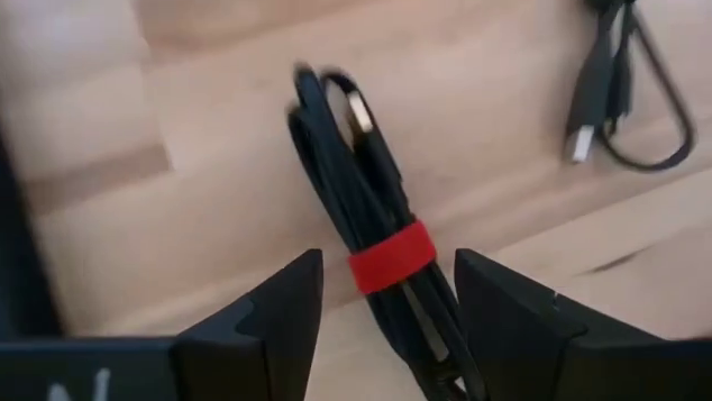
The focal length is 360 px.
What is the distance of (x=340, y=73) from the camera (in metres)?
0.138

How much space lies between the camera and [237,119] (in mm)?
149

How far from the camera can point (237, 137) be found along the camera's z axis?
14.8 cm

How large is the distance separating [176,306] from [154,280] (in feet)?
0.044

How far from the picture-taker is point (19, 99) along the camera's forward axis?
14.6cm

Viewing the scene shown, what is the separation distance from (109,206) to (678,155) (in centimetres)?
23.6

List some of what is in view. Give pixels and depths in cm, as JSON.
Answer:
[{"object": "red strap", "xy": [389, 257], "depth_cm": 11.9}]

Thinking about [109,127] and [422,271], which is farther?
[109,127]

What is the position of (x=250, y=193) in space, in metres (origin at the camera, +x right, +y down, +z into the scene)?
(-0.042, -0.003, 0.146)

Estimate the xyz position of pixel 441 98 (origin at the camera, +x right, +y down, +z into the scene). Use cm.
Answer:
(3.6, -4.3, 15.2)

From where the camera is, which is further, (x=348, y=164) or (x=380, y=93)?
(x=380, y=93)

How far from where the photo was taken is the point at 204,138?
148 millimetres

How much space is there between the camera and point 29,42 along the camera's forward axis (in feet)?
0.485

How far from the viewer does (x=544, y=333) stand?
6.4 centimetres

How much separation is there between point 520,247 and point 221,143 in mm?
129

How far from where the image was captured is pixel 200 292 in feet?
0.466

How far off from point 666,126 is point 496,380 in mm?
145
